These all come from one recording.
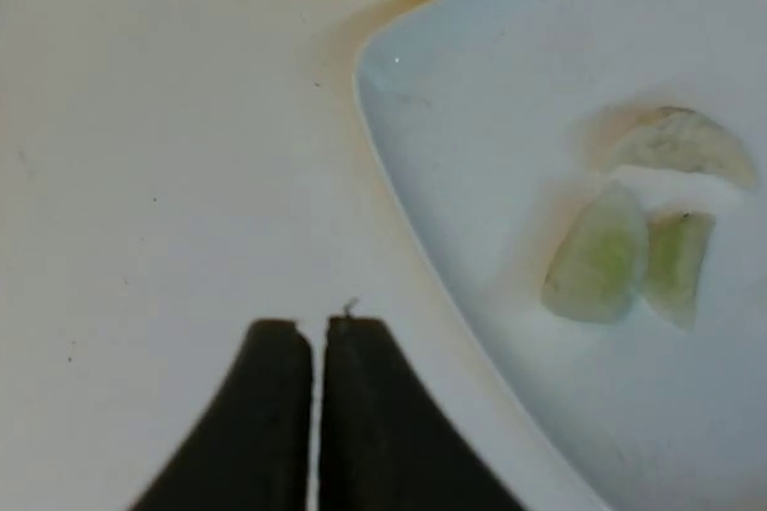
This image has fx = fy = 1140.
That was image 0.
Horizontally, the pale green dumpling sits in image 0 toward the right.
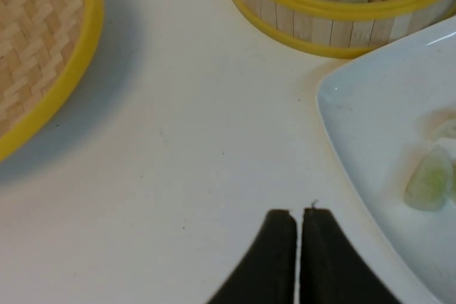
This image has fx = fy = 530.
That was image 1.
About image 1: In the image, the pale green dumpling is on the right.
